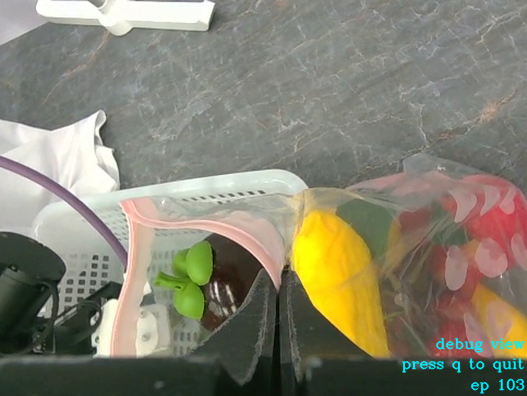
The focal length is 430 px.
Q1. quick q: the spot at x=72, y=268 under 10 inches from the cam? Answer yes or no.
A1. no

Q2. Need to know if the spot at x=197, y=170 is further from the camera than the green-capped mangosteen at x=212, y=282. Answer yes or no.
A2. yes

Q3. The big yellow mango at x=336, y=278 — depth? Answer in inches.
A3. 8.3 inches

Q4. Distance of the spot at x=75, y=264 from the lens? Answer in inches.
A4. 20.4 inches

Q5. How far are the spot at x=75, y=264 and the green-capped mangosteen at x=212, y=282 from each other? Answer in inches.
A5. 13.9 inches

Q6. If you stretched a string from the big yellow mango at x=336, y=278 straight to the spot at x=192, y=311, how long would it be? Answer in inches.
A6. 3.2 inches

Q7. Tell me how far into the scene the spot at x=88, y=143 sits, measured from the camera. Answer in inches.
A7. 24.1 inches

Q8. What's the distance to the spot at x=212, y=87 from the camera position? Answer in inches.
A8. 21.7 inches

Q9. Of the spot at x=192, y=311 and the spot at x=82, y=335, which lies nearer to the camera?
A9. the spot at x=192, y=311

